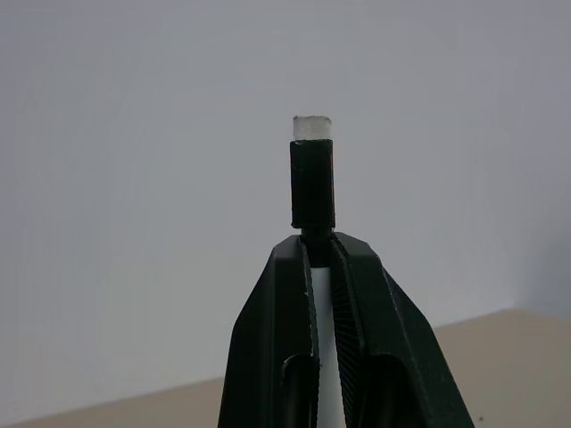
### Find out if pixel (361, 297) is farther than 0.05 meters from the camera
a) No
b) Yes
b

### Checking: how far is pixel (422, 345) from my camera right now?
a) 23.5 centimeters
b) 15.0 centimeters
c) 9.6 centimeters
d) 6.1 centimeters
d

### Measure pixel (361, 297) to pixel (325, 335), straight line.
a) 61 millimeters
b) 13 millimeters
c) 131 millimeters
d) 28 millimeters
d

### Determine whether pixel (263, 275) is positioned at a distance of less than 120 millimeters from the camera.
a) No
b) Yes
b

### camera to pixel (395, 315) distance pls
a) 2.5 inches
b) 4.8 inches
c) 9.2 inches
a

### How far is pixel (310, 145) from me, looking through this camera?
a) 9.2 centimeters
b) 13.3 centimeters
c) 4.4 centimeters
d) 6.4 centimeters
a

